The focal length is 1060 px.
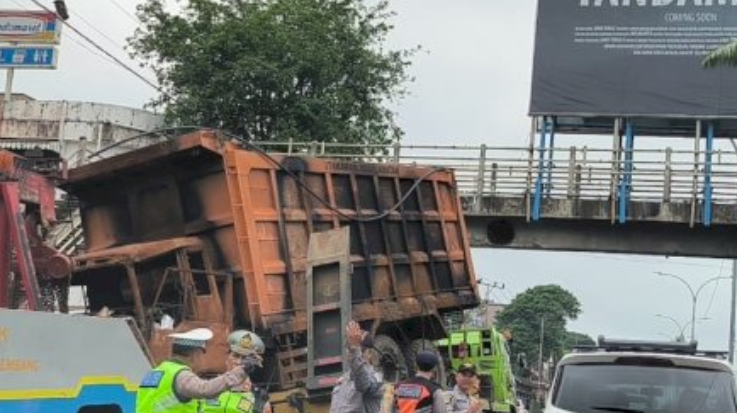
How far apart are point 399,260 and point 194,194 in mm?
3206

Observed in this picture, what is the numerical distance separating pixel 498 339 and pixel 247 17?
17.0 metres

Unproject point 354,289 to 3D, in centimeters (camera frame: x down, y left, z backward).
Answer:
(96, 17, -1214)

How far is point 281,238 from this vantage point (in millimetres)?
11213

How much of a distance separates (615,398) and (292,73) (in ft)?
80.0

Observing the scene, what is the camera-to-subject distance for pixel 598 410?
7.44 meters

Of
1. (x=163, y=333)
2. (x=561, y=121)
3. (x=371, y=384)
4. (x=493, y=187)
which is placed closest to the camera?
(x=371, y=384)

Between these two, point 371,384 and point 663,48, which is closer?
point 371,384

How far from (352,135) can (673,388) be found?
2476cm

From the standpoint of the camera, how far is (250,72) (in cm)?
3058

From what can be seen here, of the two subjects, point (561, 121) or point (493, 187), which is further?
point (561, 121)

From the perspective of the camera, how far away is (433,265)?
46.9 feet

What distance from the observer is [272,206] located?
442 inches

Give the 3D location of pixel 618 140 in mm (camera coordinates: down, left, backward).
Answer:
(-1847, -7016, -29851)

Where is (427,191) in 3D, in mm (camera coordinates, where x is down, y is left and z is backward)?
(-202, -784, -14236)

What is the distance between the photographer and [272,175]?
11.4m

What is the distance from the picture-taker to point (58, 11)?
617 inches

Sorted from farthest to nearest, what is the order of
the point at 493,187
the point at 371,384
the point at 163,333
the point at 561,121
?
the point at 561,121
the point at 493,187
the point at 163,333
the point at 371,384

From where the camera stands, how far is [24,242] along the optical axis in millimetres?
7575

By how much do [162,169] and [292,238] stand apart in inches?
61.7

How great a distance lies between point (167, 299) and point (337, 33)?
2266 cm

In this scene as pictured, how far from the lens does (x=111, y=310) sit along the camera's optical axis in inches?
419
